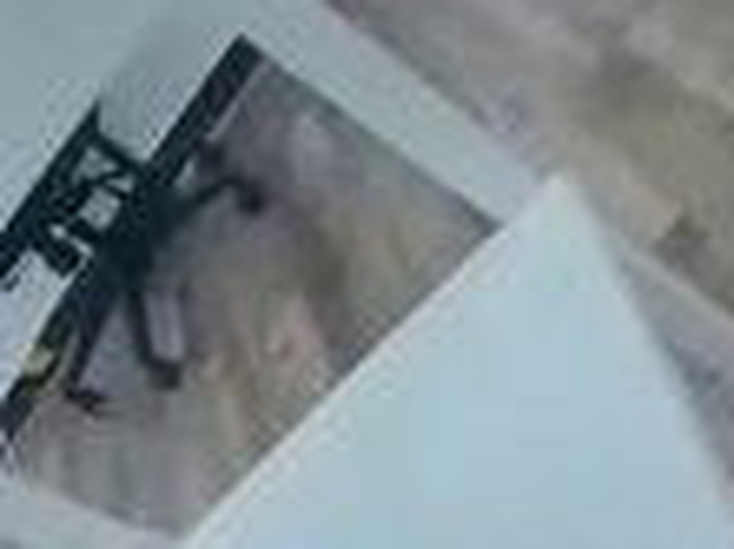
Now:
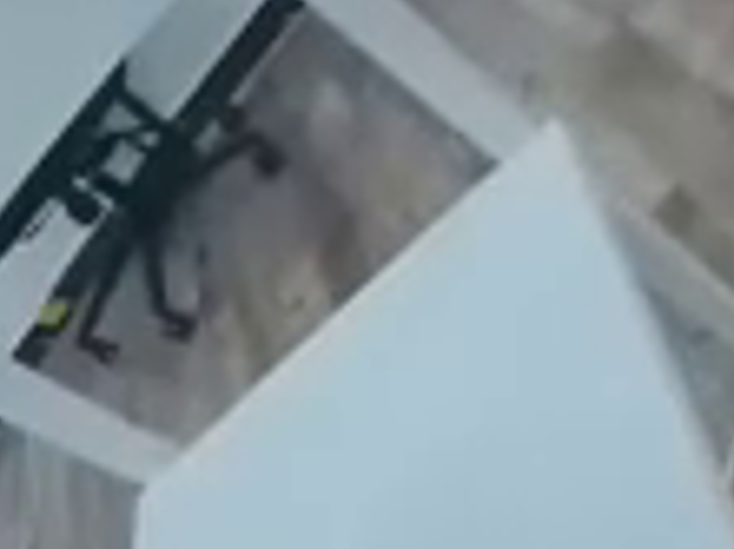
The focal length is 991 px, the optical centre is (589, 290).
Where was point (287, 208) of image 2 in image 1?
[273, 247]
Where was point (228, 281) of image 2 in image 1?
[215, 325]
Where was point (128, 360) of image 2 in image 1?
[117, 411]
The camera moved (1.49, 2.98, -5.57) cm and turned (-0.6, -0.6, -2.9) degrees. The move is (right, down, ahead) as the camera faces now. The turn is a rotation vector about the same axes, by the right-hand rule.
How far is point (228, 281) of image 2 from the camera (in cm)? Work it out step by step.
Same point in image 1: (215, 325)
Lens distortion: too large to triangulate
Depth ≈ 181.6 cm
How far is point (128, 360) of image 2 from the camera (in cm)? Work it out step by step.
Same point in image 1: (117, 411)
Lens distortion: too large to triangulate
Depth ≈ 196.7 cm
